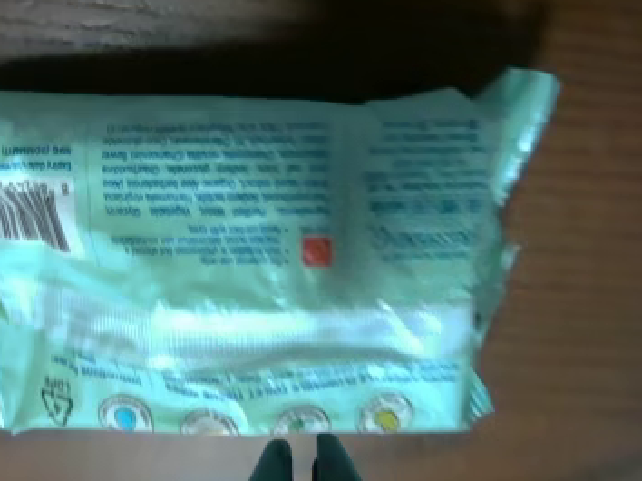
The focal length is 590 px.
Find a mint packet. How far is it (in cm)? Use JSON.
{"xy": [220, 262], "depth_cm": 10.5}
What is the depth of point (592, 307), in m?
0.15
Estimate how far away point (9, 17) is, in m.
0.11
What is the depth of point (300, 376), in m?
0.12
